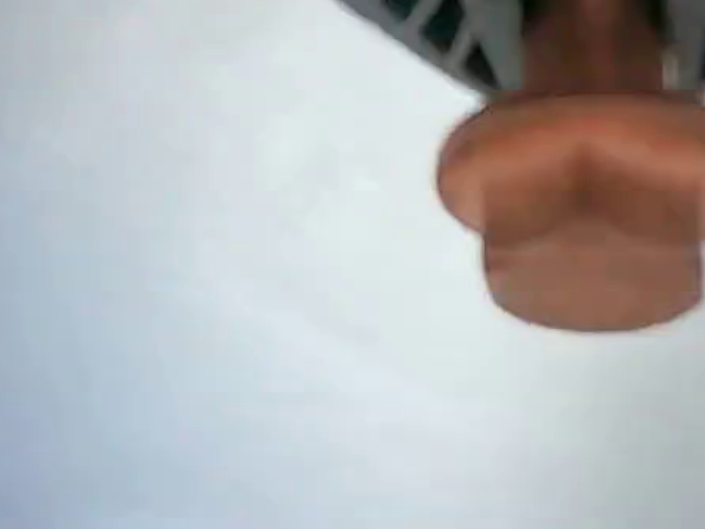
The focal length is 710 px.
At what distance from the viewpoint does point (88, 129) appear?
14.6 cm

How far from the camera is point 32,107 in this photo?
0.474 ft

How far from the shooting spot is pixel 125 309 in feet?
0.529

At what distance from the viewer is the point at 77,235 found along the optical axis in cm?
15.5

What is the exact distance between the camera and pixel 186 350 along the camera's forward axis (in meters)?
0.165

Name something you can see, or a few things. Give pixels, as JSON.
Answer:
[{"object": "held bolt", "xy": [595, 202]}]
